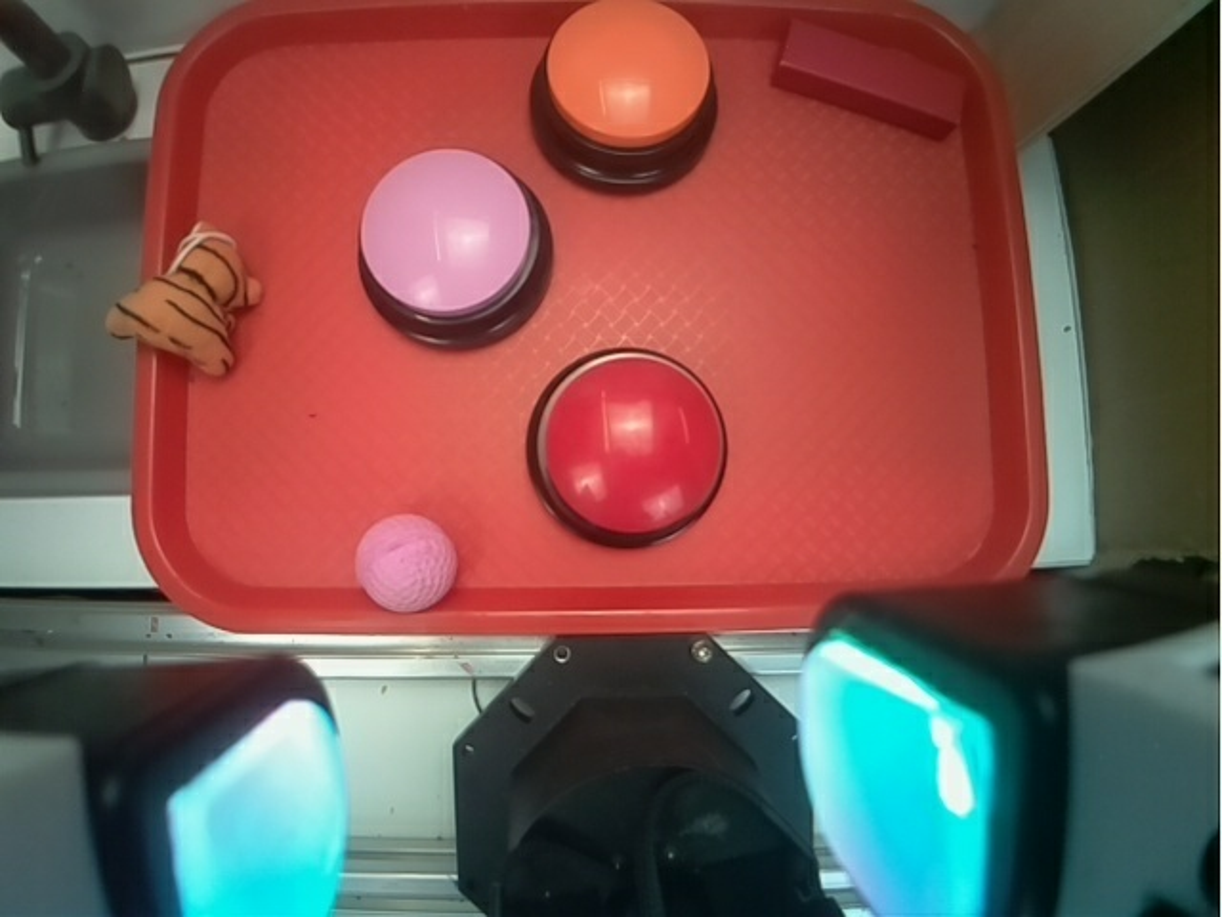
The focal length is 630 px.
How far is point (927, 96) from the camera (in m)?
0.289
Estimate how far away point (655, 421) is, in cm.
24.9
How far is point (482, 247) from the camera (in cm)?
25.3
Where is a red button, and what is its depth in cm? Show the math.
Location: (631, 442)
Opposite edges: (559, 379), (697, 517)
Apparent size = √((697 − 559)² + (517 − 379)²) = 195 px
Actual size ≈ 7.9 cm
Depth = focal length × actual size ÷ apparent size = 630 × 7.9 ÷ 195 = 25.5 cm
